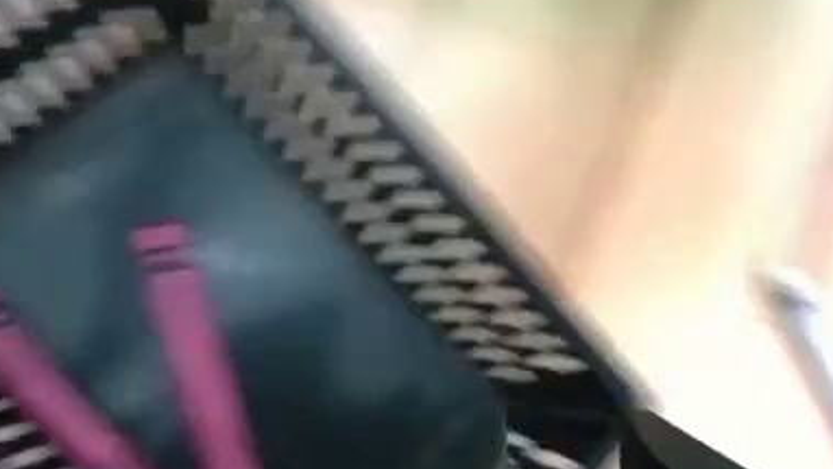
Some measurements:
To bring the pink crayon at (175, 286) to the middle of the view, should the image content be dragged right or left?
right
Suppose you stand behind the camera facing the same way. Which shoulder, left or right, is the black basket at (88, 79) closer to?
left
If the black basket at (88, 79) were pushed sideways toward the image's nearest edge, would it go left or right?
left
